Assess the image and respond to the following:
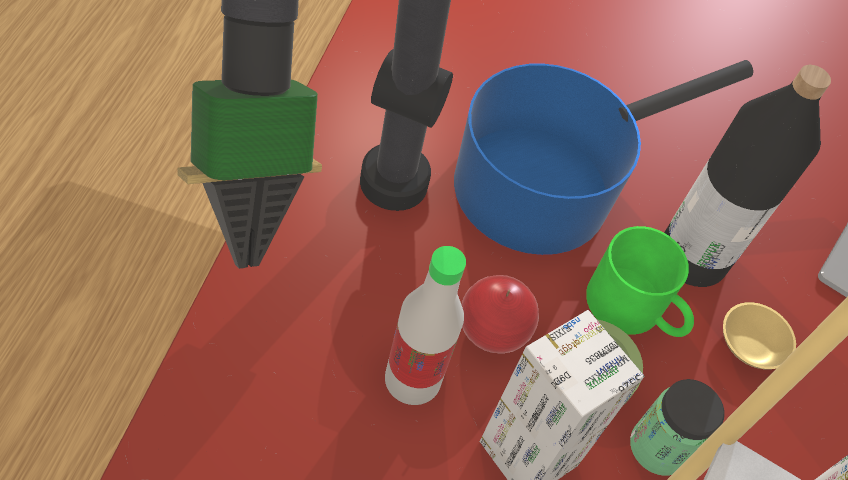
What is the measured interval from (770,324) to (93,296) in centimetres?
147.1

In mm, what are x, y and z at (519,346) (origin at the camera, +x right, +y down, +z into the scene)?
(101, 112, 1016)

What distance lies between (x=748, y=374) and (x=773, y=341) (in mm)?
56

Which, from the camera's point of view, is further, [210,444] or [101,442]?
[101,442]

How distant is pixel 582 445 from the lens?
0.903 metres

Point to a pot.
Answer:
(555, 152)

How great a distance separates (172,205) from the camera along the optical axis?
2.234 meters

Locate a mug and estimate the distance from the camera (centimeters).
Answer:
[645,271], 112.2 centimeters

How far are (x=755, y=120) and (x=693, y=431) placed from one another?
0.310 meters

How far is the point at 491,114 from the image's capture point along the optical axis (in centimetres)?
118.7

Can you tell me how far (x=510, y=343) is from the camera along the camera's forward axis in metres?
1.002

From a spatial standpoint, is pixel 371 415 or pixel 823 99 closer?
pixel 371 415

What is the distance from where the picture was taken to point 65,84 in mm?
2390

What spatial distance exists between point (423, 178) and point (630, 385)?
409 millimetres

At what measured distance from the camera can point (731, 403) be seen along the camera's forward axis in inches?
41.57

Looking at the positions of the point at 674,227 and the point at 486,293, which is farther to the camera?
the point at 674,227

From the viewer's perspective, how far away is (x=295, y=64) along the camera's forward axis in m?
2.539

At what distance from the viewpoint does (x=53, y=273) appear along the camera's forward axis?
2091mm

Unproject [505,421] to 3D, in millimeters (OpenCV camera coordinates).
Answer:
(77, 172, 914)
